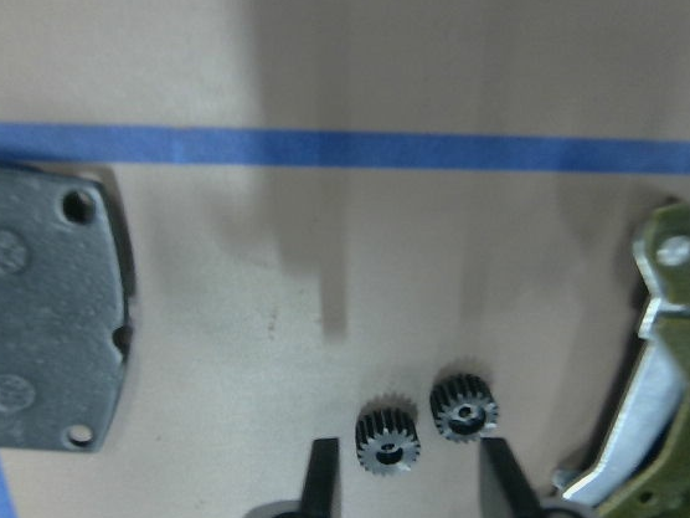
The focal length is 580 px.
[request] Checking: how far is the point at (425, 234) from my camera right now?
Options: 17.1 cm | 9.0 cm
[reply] 17.1 cm
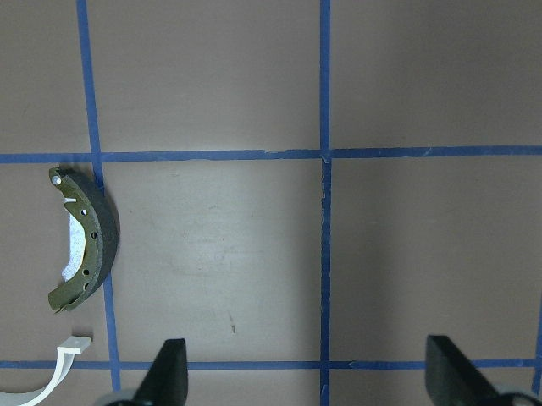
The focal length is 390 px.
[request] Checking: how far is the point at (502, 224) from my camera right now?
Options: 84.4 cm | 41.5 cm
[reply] 41.5 cm
